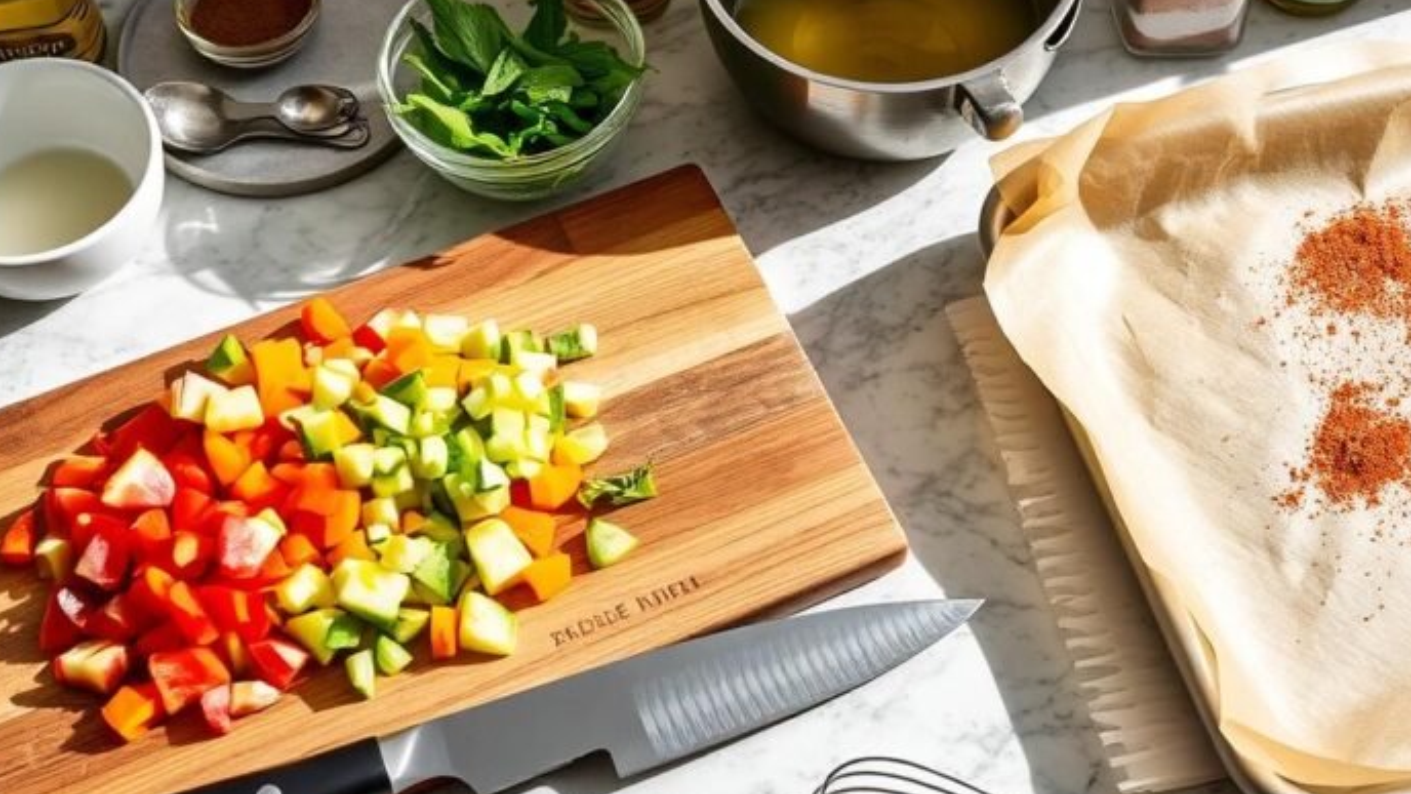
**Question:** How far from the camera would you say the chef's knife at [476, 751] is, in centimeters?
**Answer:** The estimated depth of the chef's knife at [476, 751] from the camera is 96.5 centimeters.

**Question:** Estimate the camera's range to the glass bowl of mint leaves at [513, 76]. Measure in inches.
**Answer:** Measured from the camera, the glass bowl of mint leaves at [513, 76] is 42.4 inches away.

